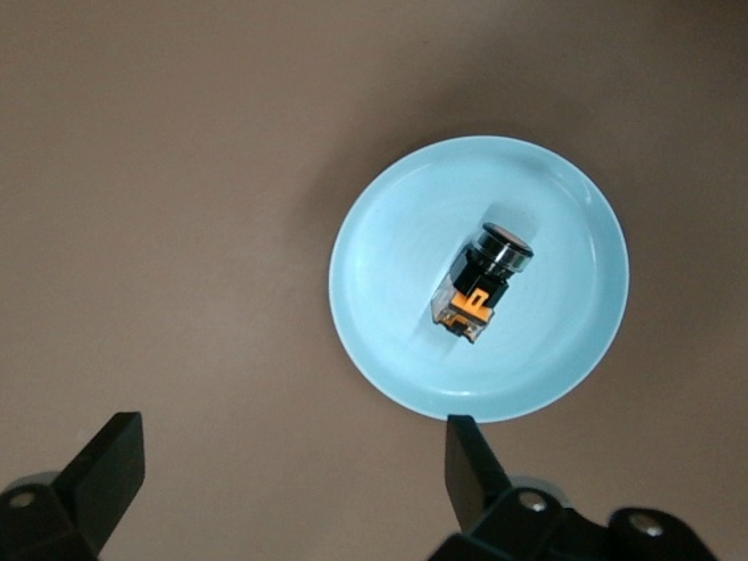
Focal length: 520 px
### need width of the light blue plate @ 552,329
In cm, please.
18.4 centimeters or so.

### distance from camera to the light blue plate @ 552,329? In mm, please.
Estimated at 337 millimeters.

